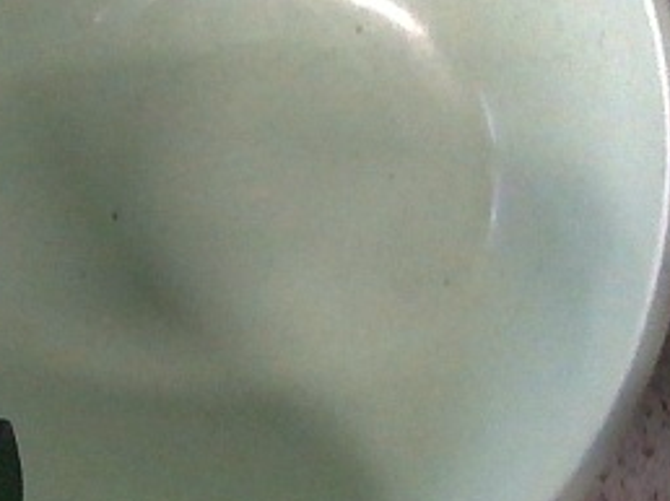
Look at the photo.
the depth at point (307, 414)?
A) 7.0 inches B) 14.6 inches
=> A
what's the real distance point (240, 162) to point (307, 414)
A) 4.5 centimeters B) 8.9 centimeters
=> A
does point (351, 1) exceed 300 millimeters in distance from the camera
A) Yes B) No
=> B
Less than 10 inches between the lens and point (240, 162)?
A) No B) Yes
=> B
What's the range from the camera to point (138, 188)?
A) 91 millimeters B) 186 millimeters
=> B
